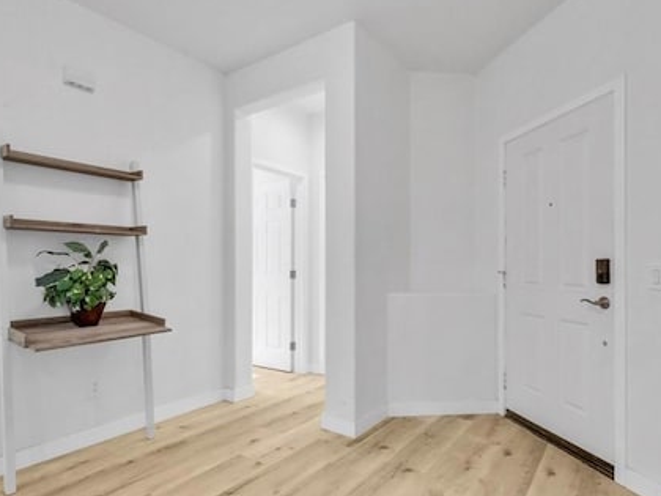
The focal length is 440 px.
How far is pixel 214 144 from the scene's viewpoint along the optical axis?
3478 mm

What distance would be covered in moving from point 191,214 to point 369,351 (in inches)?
64.7

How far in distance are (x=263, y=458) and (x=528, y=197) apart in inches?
94.8

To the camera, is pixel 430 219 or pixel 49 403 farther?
pixel 430 219

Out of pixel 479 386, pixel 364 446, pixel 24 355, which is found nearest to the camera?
pixel 24 355

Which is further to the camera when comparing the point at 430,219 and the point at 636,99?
the point at 430,219

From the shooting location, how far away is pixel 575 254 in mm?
2740

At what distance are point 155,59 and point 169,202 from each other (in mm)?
1001

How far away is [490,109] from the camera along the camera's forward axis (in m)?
3.59

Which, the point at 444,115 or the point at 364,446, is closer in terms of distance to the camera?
the point at 364,446

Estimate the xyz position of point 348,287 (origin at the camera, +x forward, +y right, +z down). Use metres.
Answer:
(2.90, 0.10, 0.26)

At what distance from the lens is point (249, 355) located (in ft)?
11.8

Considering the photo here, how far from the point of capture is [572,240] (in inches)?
109

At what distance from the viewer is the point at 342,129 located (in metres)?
2.96

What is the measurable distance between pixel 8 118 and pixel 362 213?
2146mm

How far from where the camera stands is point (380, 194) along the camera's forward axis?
3.19m

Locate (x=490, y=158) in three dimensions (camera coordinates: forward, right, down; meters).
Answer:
(3.56, 1.19, -0.68)

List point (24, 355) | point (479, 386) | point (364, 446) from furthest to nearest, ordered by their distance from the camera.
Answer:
point (479, 386)
point (364, 446)
point (24, 355)

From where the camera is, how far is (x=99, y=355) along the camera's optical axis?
8.49 feet

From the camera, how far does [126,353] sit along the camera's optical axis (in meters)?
2.74

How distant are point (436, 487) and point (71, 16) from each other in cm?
332

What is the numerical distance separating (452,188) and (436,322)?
1.11m

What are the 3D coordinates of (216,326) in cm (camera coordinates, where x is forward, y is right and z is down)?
(341, -93, 63)
